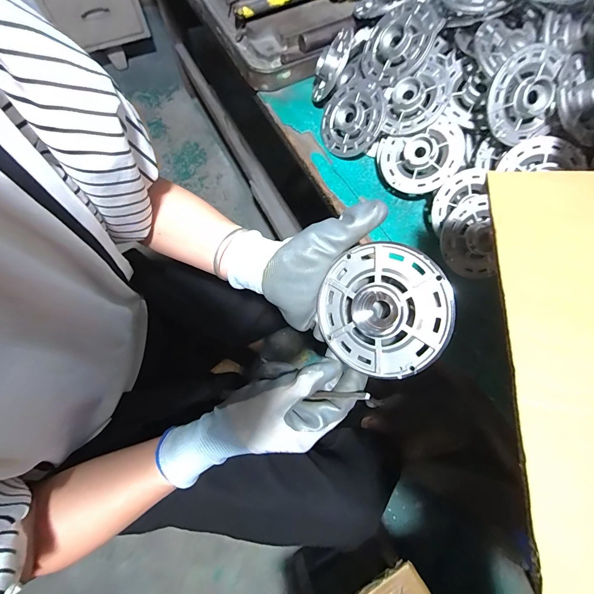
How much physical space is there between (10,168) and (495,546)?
1357mm

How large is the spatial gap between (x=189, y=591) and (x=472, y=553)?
2.624ft

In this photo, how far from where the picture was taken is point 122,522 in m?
0.28

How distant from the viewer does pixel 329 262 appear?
289mm

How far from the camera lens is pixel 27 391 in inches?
9.44

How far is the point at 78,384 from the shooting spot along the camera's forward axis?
290mm

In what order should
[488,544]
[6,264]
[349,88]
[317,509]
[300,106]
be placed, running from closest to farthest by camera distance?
[6,264] → [317,509] → [349,88] → [300,106] → [488,544]

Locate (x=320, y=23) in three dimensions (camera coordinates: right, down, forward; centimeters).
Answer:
(3.9, -46.5, 57.0)

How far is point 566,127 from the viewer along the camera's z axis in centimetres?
41.6

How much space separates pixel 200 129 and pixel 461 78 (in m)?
1.24

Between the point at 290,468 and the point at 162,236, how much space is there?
1.037 feet

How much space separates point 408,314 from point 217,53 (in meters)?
1.98

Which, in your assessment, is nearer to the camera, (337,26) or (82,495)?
(82,495)

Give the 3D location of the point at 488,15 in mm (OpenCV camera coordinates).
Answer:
(251, -370, 439)

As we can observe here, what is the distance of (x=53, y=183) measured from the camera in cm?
22.4

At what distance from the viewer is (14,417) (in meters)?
0.23

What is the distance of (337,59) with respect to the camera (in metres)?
0.53

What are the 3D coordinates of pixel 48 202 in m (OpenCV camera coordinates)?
(-0.166, -0.063, 0.223)

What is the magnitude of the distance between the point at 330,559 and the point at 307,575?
0.212 ft

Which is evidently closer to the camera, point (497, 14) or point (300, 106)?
point (497, 14)

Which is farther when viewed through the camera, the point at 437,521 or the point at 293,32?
the point at 437,521

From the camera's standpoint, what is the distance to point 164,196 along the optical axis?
35.2 cm

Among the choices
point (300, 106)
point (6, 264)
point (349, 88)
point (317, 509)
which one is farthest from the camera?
point (300, 106)
